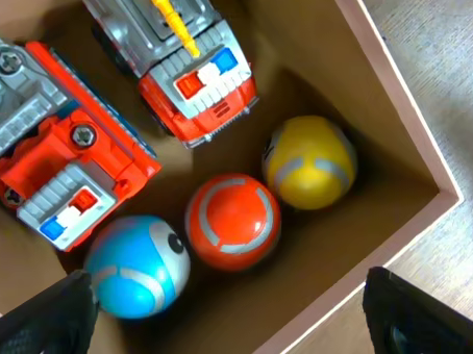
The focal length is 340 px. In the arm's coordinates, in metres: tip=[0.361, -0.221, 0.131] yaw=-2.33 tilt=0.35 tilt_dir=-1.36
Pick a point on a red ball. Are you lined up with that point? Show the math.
Red ball: at (233, 213)
Where the gripper would land: (196, 196)
Error right in the image ≈ 0.019 m
Error up in the image ≈ -0.007 m
Image right, in the arm's axes = (cos(yaw), sin(yaw)) = (cos(-2.33), sin(-2.33)) = (-0.688, -0.725)
Image up, in the arm's axes = (-sin(yaw), cos(yaw)) = (0.725, -0.688)
Move = error right · image right + error up · image up = 0.019 · (-0.688, -0.725) + (-0.007) · (0.725, -0.688) = (-0.018, -0.009) m
Target = tip + move = (0.361, -0.221) + (-0.018, -0.009) = (0.343, -0.230) m
Distance to move = √((-0.018)² + (-0.009)²) = 0.02012 m
Lined up (within 0.02 m)? 0.02012 ≥ 0.02, so no
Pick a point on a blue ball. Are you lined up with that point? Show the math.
Blue ball: at (139, 261)
Where the gripper would land: (196, 196)
Error right in the image ≈ -0.031 m
Error up in the image ≈ -0.028 m
Image right, in the arm's axes = (cos(yaw), sin(yaw)) = (cos(-2.33), sin(-2.33)) = (-0.688, -0.725)
Image up, in the arm's axes = (-sin(yaw), cos(yaw)) = (0.725, -0.688)
Move = error right · image right + error up · image up = -0.031 · (-0.688, -0.725) + (-0.028) · (0.725, -0.688) = (0.001, 0.042) m
Target = tip + move = (0.361, -0.221) + (0.001, 0.042) = (0.362, -0.179) m
Distance to move = √(0.001² + 0.042²) = 0.042 m
Lined up (within 0.02 m)? 0.042 ≥ 0.02, so no
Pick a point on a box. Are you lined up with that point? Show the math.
Box: at (328, 76)
Where the gripper would land: (196, 196)
Error right in the image ≈ 0.069 m
Error up in the image ≈ 0.067 m
Image right, in the arm's axes = (cos(yaw), sin(yaw)) = (cos(-2.33), sin(-2.33)) = (-0.688, -0.725)
Image up, in the arm's axes = (-sin(yaw), cos(yaw)) = (0.725, -0.688)
Move = error right · image right + error up · image up = 0.069 · (-0.688, -0.725) + 0.067 · (0.725, -0.688) = (0.001, -0.096) m
Target = tip + move = (0.361, -0.221) + (0.001, -0.096) = (0.362, -0.317) m
Distance to move = √(0.001² + (-0.096)²) = 0.096 m
Lined up (within 0.02 m)? 0.096 ≥ 0.02, so no
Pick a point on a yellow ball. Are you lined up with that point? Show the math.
Yellow ball: at (309, 156)
Where the gripper would land: (196, 196)
Error right in the image ≈ 0.060 m
Error up in the image ≈ 0.024 m
Image right, in the arm's axes = (cos(yaw), sin(yaw)) = (cos(-2.33), sin(-2.33)) = (-0.688, -0.725)
Image up, in the arm's axes = (-sin(yaw), cos(yaw)) = (0.725, -0.688)
Move = error right · image right + error up · image up = 0.060 · (-0.688, -0.725) + 0.024 · (0.725, -0.688) = (-0.024, -0.060) m
Target = tip + move = (0.361, -0.221) + (-0.024, -0.060) = (0.337, -0.281) m
Distance to move = √((-0.024)² + (-0.060)²) = 0.065 m
Lined up (within 0.02 m)? 0.065 ≥ 0.02, so no
